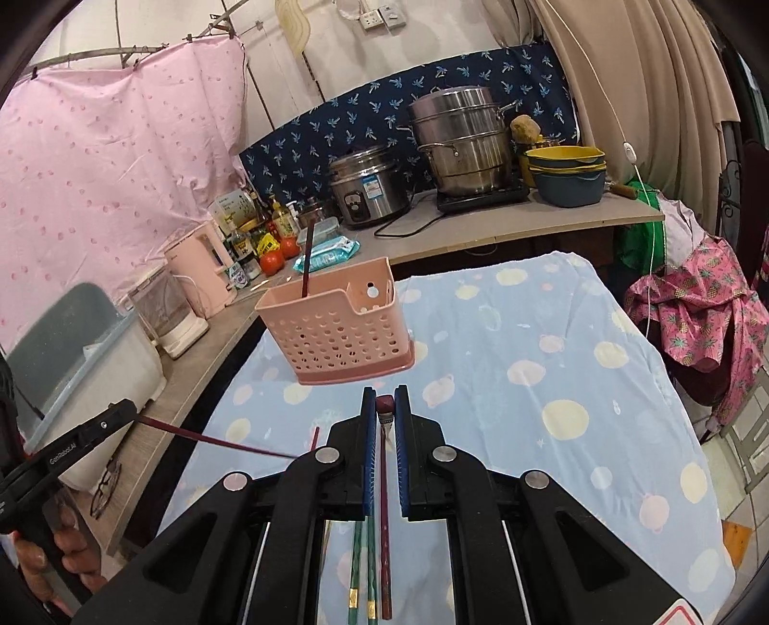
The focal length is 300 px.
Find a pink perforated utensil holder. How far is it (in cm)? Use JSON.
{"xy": [345, 332], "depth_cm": 38.6}
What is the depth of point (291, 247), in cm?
100.5
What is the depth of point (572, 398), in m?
0.281
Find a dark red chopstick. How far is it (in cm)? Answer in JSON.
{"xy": [385, 560], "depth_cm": 21.1}
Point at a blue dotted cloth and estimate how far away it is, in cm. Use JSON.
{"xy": [532, 369], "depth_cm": 33.6}
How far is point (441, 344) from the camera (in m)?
0.431
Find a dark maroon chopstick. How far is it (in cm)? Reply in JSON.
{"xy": [308, 243], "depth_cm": 39.0}
